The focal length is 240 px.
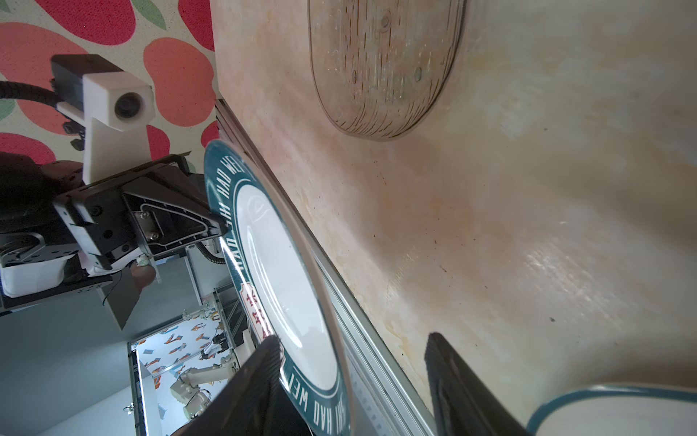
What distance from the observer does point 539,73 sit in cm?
11.3

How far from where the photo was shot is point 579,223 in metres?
0.11

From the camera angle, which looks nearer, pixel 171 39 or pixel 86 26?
pixel 86 26

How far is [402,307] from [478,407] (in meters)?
0.17

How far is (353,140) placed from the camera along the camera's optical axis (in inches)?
9.01

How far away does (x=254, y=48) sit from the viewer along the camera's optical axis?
0.35 meters

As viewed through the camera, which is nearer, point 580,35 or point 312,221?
point 580,35

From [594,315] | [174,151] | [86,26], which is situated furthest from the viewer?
[174,151]

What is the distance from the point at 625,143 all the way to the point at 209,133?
0.79 metres

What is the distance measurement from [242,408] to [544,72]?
16.5 cm

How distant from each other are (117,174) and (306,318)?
0.675 feet

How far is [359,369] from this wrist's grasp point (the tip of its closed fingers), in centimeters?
28.5

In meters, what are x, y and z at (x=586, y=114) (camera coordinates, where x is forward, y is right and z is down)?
(0.104, 0.100, -0.037)

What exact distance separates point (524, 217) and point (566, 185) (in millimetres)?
24

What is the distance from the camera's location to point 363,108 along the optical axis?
206 mm

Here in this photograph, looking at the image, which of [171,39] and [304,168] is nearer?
[304,168]

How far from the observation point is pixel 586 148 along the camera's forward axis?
0.11 meters

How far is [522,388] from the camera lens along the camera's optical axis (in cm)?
15.5

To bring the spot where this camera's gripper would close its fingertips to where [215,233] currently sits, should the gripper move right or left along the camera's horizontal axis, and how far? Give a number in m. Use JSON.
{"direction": "left", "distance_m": 0.117}

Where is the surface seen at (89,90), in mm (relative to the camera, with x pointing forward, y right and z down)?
(163, -176, -73)

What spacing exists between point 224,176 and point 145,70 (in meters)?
0.56

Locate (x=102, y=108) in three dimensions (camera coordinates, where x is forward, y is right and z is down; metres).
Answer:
(0.167, -0.172, -0.064)

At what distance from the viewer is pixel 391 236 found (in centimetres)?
21.9

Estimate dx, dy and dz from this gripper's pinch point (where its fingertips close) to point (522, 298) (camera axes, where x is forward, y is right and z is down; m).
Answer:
(0.048, 0.100, -0.001)

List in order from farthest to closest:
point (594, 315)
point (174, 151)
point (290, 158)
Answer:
point (174, 151)
point (290, 158)
point (594, 315)

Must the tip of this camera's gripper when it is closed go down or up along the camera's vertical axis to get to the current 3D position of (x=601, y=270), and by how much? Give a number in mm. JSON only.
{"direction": "up", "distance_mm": 24}

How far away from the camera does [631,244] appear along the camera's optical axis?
10.2 centimetres
